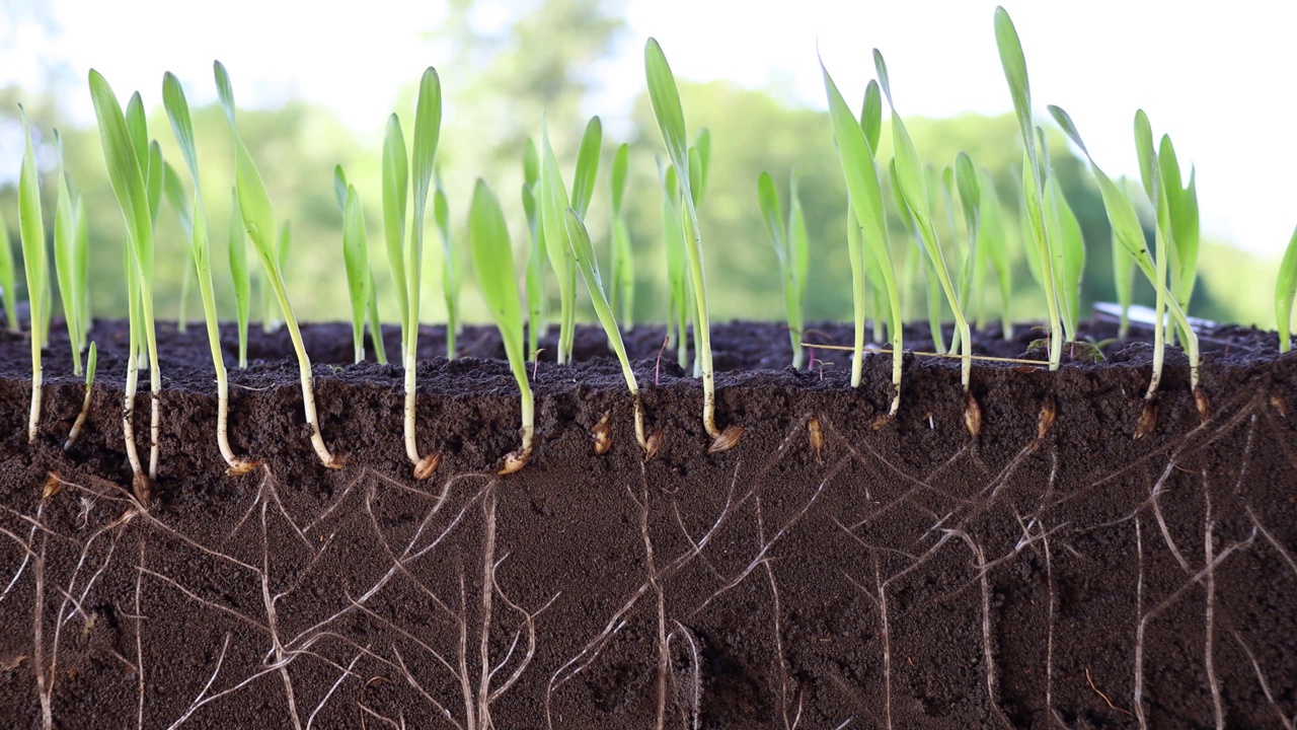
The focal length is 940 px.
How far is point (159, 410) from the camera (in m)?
0.240
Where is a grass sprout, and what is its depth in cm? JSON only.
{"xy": [691, 236], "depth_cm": 23.1}
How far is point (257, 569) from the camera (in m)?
0.241
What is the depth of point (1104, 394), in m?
0.237
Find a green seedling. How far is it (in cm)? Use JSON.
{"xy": [140, 244], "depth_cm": 23.6}
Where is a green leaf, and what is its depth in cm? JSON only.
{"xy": [396, 213], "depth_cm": 22.9}
